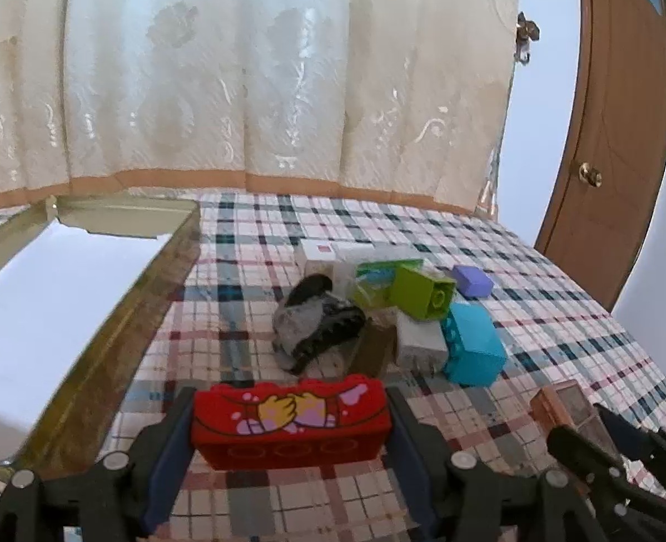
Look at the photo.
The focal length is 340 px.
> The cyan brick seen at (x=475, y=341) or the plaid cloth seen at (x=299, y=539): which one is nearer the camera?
the plaid cloth
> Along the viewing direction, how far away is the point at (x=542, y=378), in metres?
0.253 m
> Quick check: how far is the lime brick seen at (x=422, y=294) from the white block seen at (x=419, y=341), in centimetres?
3.5 cm
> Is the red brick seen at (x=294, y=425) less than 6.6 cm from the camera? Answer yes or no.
no
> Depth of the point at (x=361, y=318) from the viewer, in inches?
9.4 in
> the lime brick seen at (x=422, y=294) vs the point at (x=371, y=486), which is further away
the lime brick seen at (x=422, y=294)
